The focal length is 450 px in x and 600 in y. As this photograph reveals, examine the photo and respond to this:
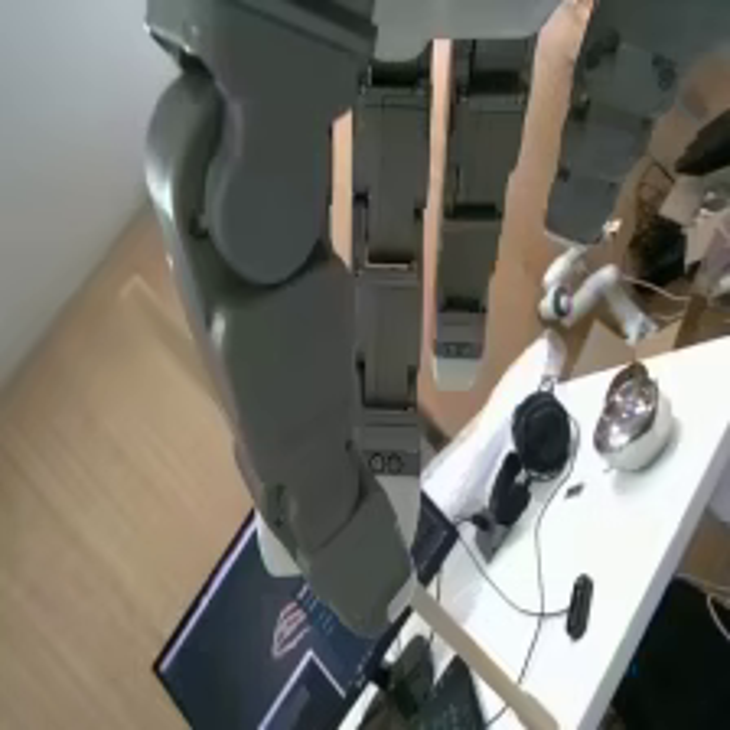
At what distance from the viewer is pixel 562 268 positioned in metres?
2.446

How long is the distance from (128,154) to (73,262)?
558 mm

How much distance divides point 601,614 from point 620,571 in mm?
48

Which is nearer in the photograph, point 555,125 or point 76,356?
point 76,356

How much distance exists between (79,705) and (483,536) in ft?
8.344

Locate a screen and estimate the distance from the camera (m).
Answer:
(262, 637), 0.844 m

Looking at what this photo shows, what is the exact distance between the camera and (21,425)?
250.4 cm

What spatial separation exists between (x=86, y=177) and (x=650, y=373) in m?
2.292

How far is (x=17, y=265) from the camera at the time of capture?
2002 mm

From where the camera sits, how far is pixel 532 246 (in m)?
2.744

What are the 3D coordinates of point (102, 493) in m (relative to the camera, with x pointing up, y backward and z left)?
(-0.556, -2.504, 1.508)

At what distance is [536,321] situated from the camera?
2.648m

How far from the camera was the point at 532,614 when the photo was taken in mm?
654

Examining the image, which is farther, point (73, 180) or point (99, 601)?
point (99, 601)

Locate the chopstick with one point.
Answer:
(487, 663)

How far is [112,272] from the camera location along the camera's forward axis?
2.637 meters

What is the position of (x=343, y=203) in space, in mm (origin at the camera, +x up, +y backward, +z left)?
(724, -2689, 156)

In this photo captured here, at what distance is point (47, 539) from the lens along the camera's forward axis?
245.5 cm
